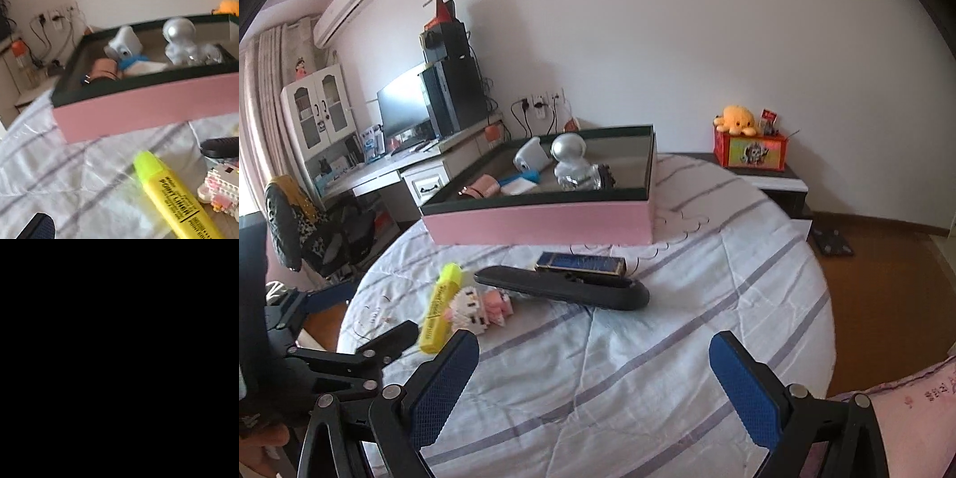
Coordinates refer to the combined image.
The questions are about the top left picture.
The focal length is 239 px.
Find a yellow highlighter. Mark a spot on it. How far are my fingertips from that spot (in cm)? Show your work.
Where the fingertips would meet: pixel (149, 208), depth ≈ 13.1 cm
Yellow highlighter: pixel (180, 206), depth ≈ 15.1 cm
Forward = object depth − fingertip depth = 15.1 − 13.1 = 2.0 cm
Right of the fingertips ≈ 2.0 cm
Down from the fingertips ≈ 0.4 cm
Straight-line distance = √(forward² + right² + down²) = √(2.0² + 2.0² + 0.4²) = 2.9 cm
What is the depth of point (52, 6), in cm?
103.9
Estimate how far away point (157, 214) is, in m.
0.163
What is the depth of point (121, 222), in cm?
16.1
